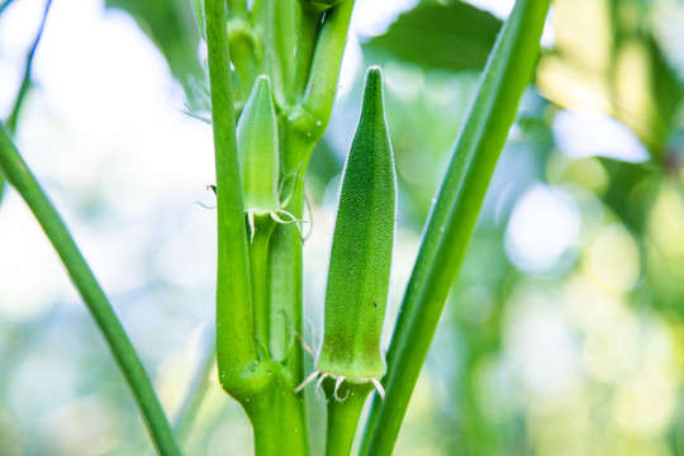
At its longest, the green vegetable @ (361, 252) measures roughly 95 mm.
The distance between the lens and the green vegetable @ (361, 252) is 295 mm.
